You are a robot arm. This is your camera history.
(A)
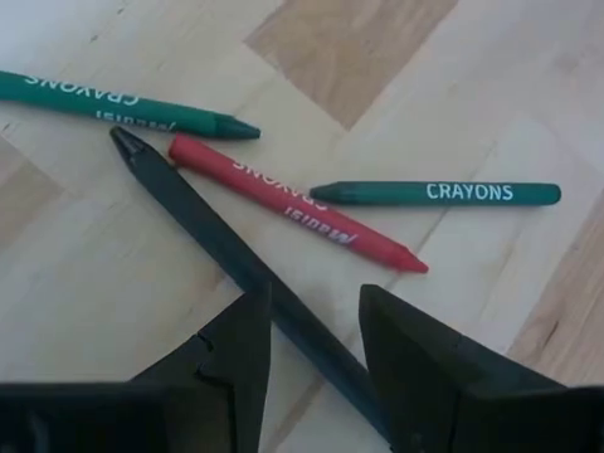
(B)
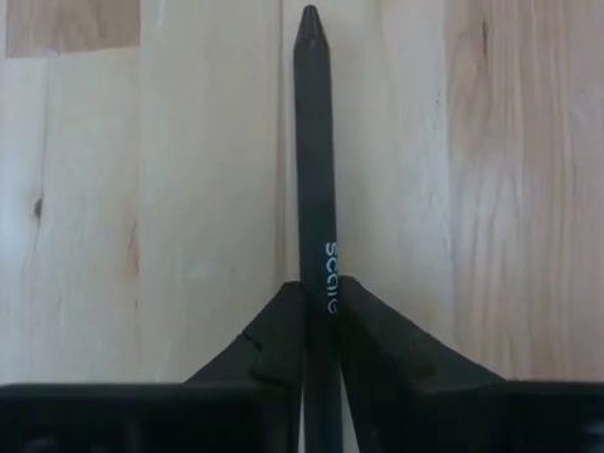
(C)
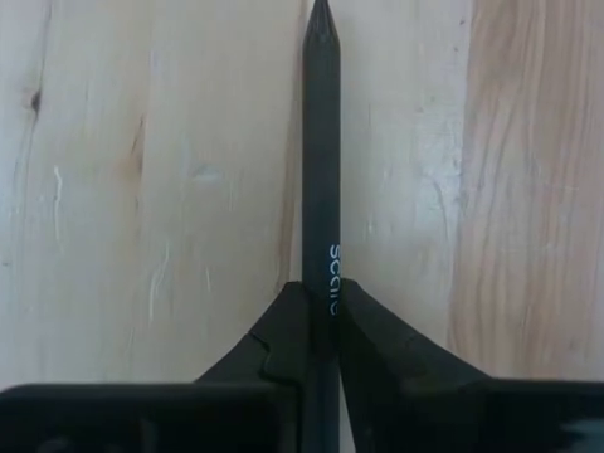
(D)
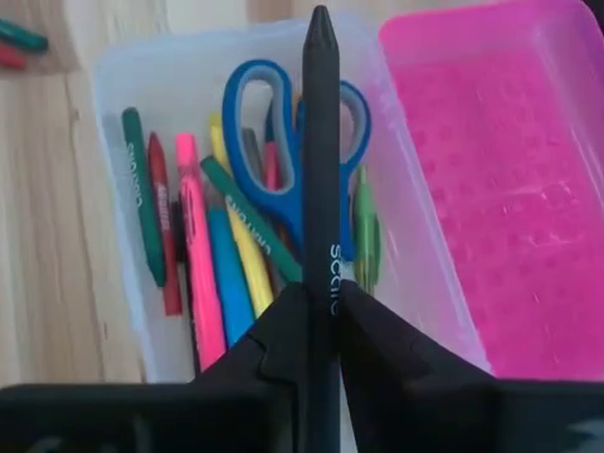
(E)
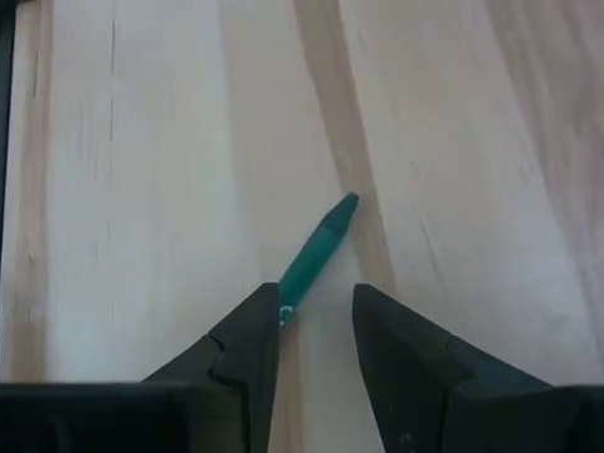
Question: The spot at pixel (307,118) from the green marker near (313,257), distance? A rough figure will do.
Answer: roughly 0.05 meters

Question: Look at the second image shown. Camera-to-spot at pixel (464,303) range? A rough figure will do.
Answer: Approximately 0.09 meters.

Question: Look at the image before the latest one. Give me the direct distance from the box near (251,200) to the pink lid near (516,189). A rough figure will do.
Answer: Best guess: 0.16 meters.

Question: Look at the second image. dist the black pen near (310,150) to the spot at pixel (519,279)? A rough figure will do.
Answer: About 0.05 meters, straight-line.

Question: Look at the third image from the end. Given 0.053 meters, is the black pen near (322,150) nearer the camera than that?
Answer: No

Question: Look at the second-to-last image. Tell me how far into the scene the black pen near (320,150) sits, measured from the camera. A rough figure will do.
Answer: Roughly 0.11 meters from the viewpoint.

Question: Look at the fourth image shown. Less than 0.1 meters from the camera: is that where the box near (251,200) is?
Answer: No

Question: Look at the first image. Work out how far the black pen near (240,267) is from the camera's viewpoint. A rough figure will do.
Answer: 0.12 meters or so.

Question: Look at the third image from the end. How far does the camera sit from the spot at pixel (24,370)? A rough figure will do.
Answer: Roughly 0.11 meters from the viewpoint.

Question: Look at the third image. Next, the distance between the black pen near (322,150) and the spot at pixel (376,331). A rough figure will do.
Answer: About 0.05 meters apart.

